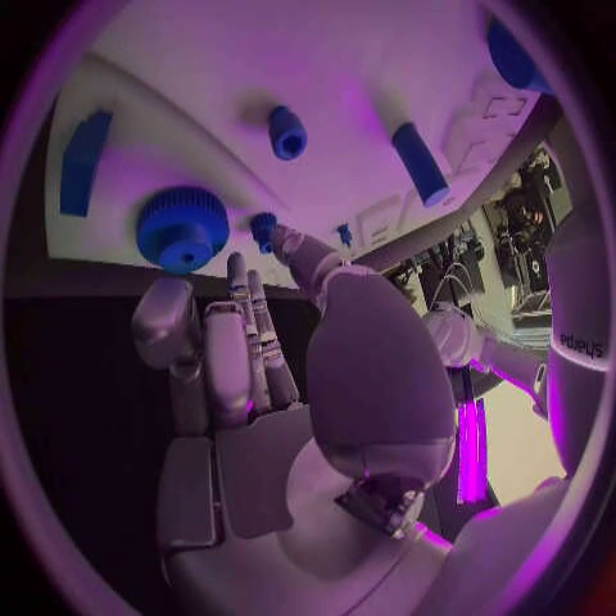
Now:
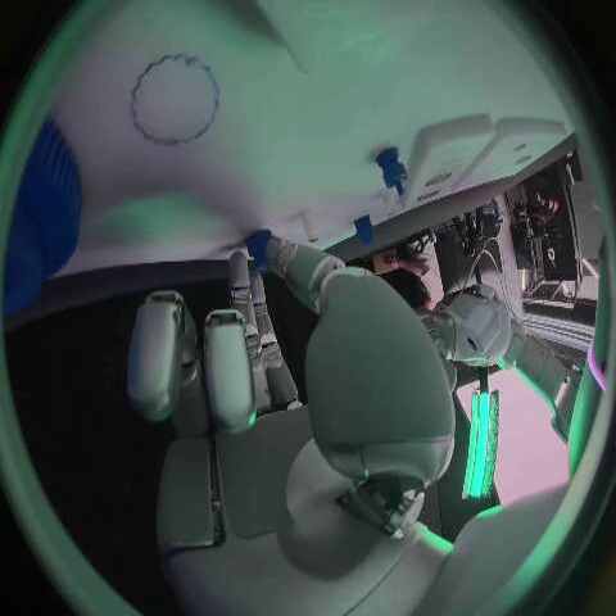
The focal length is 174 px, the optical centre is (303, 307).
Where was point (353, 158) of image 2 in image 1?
[322, 231]
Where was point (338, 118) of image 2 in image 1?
[312, 220]
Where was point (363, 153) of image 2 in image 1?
[327, 228]
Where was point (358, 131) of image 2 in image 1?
[322, 222]
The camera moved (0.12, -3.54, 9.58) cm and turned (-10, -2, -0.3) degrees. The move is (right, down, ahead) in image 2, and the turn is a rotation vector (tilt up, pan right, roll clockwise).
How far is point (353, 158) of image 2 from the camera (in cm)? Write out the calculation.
Match in image 1: (322, 231)
Lens distortion: too large to triangulate
Depth ≈ 8.3 cm
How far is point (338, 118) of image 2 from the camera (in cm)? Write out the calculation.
Match in image 1: (312, 220)
Lens distortion: too large to triangulate
Depth ≈ 5.4 cm
